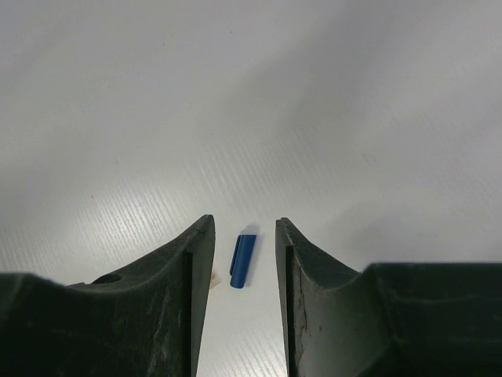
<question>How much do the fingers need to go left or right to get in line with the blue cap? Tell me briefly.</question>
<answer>From here, 0.7 cm to the left.</answer>
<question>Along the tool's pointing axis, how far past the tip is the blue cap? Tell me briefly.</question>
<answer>About 2.8 cm along the axis.</answer>
